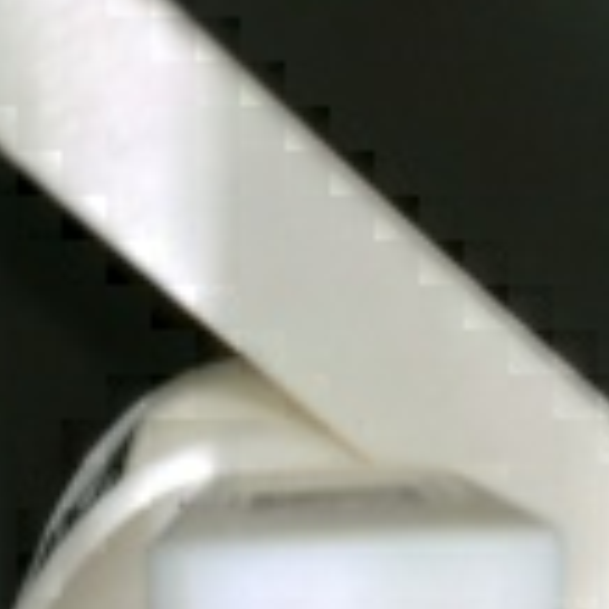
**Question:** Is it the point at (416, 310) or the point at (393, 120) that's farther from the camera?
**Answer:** the point at (393, 120)

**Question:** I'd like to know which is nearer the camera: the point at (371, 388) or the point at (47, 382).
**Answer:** the point at (371, 388)

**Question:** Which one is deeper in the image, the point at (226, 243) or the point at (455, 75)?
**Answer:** the point at (455, 75)

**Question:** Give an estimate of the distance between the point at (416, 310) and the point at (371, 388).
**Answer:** roughly 1.0 cm

